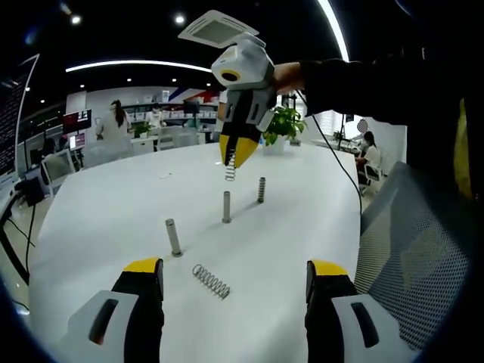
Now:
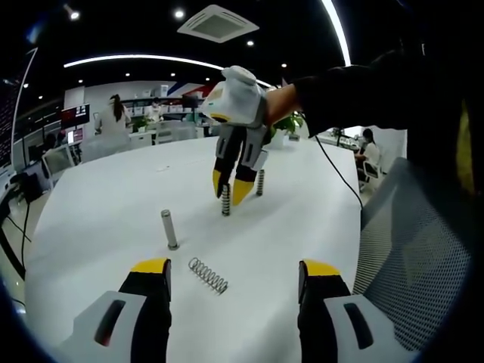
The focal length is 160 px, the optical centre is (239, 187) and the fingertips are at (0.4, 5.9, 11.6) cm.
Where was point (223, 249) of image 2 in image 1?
[226, 256]
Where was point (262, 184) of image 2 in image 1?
[263, 191]
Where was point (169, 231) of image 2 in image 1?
[172, 238]
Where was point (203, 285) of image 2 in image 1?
[206, 290]
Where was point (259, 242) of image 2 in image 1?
[261, 248]
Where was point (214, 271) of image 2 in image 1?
[217, 277]
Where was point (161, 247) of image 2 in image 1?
[165, 254]
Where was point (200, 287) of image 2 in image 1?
[203, 293]
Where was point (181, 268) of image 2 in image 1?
[184, 275]
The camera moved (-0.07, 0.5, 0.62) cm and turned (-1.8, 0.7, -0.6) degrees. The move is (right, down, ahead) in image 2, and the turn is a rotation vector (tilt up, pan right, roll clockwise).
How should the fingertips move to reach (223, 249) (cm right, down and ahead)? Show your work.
In image 1: (226, 256)
Lens distortion: small
Without the rotation = (226, 256) rotated by (1.8, -0.7, 0.6) degrees = (224, 250)
Shift in x = 224 - 223 = 1 px, too small to triangulate
Estimated depth ≈ 20.8 cm
Right of the camera ≈ -2.2 cm
Down from the camera ≈ 8.4 cm
Offset = (right, down, depth) - fingertips = (-2.2, 8.4, 20.8) - (0.4, 5.9, 11.6) = (-2.6, 2.5, 9.2) cm
Between the fingers? no
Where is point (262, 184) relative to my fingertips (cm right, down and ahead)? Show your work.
In image 1: (263, 191)
Lens distortion: small
Without the rotation = (263, 191) rotated by (1.8, -0.7, 0.6) degrees = (261, 186)
Shift in y = 186 - 184 = 2 px, too small to triangulate
Estimated depth ≈ 35.8 cm
Right of the camera = (x - centre x) * depth / focal length = (262 - 239) * 35.8 / 160 = 5.1 cm
Down from the camera = (y - centre y) * depth / focal length = (184 - 187) * 35.8 / 160 = -0.7 cm
Offset = (right, down, depth) - fingertips = (5.1, -0.7, 35.8) - (0.4, 5.9, 11.6) = (4.7, -6.6, 24.2) cm
Between the fingers? no
